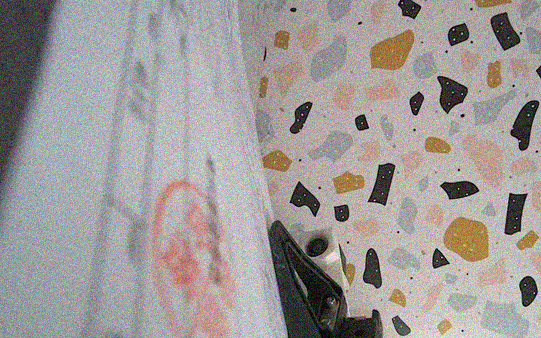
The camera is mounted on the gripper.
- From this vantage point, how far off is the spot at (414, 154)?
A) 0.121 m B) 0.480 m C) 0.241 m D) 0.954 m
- B
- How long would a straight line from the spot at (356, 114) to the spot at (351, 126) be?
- 0.015 m
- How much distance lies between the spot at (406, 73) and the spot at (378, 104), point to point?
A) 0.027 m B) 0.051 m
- B
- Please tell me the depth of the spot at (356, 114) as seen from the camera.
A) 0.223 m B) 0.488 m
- B
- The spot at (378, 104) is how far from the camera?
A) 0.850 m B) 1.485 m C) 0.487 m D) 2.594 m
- C
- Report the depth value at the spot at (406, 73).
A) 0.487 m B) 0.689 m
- A
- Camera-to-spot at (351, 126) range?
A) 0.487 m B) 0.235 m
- A
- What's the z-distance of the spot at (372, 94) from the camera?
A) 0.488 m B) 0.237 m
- A
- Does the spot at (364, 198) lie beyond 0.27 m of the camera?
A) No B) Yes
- B
